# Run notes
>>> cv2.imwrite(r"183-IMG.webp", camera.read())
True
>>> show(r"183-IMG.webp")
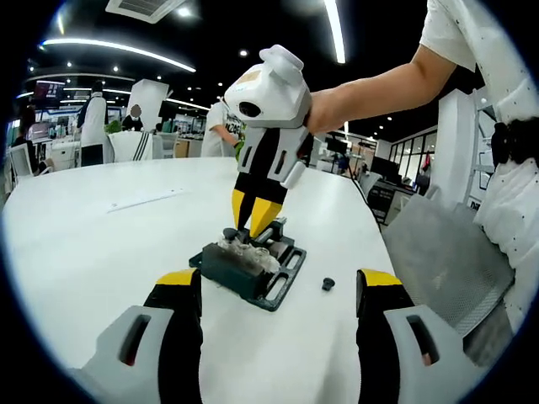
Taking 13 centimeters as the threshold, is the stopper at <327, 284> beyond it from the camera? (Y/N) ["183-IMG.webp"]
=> Y
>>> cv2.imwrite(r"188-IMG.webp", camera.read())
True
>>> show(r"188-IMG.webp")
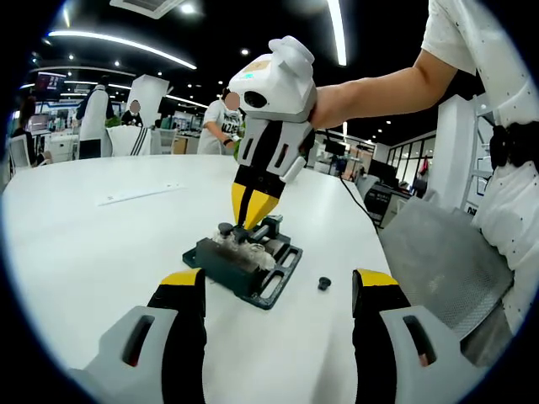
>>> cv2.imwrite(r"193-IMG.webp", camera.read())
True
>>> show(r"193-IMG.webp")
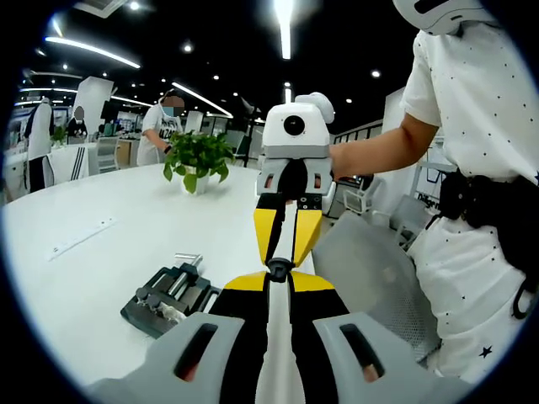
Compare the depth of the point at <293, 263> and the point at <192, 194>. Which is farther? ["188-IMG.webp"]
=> point at <192, 194>
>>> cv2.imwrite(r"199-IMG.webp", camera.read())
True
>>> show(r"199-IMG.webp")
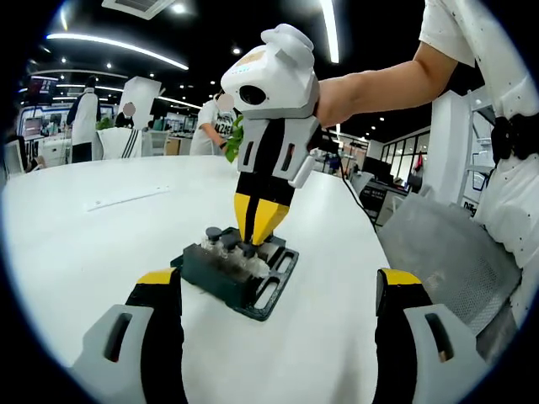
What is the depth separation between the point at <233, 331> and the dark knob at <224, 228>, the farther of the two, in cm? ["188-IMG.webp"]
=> 7.1
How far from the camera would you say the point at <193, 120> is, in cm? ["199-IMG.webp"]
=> 532.9
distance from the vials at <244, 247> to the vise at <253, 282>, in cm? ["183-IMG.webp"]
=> 4.6
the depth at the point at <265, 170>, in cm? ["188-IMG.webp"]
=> 19.3
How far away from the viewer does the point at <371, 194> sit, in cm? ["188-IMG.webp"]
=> 266.7
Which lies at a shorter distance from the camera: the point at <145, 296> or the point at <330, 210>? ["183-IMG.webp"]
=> point at <145, 296>
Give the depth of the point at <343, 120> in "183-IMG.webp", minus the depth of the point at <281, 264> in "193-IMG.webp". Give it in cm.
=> 7.8
